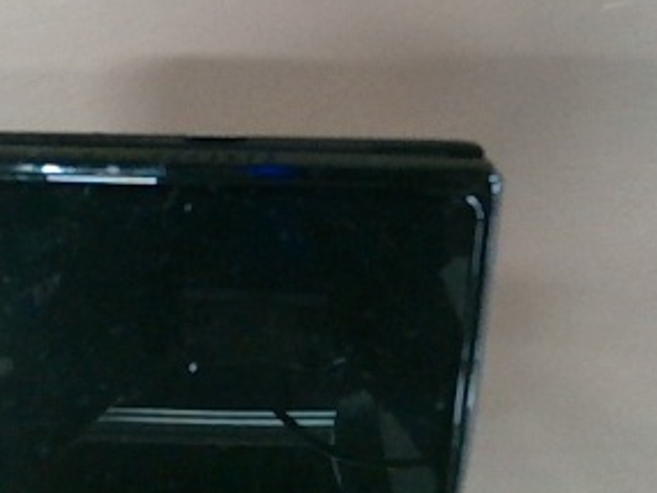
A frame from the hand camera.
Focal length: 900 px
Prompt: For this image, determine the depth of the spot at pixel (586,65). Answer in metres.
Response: 0.171m.

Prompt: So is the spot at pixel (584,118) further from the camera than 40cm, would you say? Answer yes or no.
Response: No.

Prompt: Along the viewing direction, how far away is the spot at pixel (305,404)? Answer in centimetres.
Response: 12.3cm.

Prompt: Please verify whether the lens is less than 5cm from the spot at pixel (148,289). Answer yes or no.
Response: No.

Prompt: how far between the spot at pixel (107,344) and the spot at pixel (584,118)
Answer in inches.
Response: 4.1in.

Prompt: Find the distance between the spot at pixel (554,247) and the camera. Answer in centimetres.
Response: 19.0cm.

